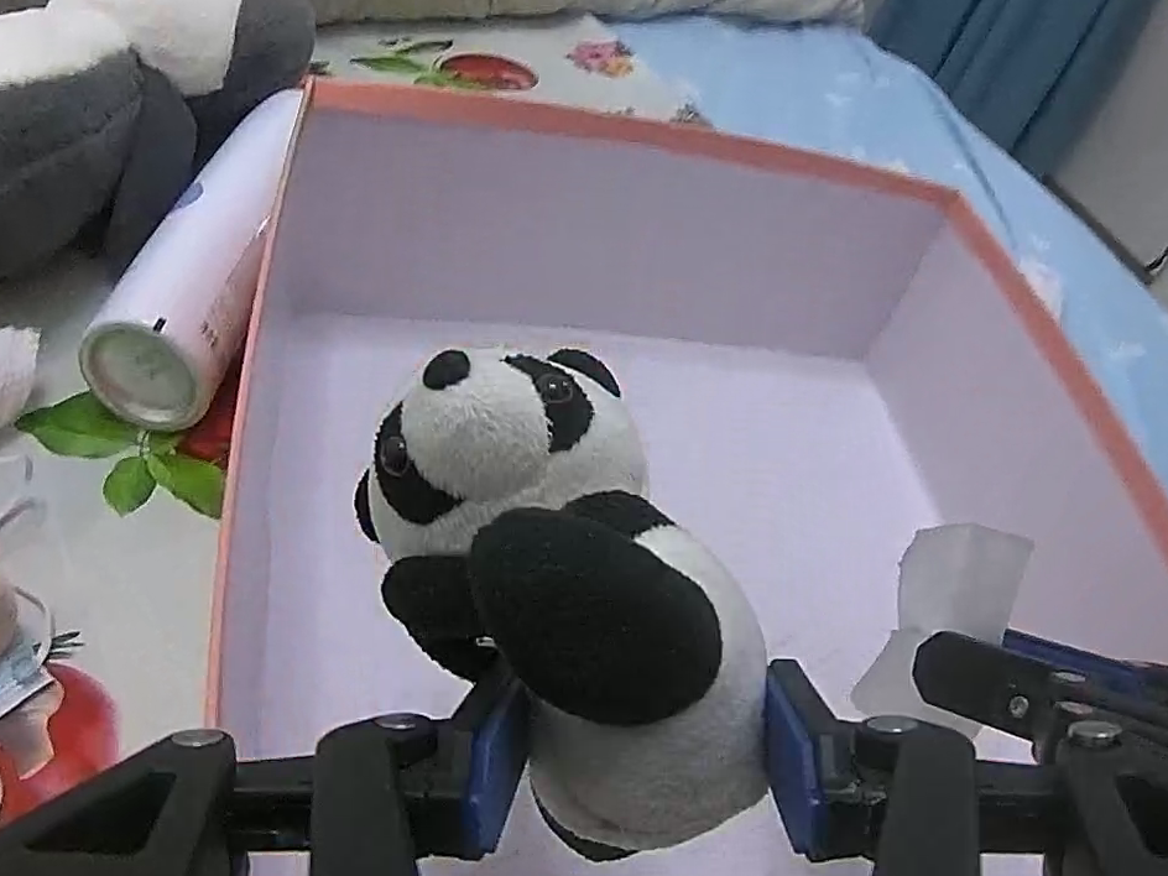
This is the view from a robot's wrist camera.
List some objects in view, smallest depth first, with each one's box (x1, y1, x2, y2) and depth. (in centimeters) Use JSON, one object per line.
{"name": "white tissue", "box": [851, 525, 1032, 737], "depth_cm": 22.9}
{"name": "white spray can", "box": [79, 88, 304, 431], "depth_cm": 31.3}

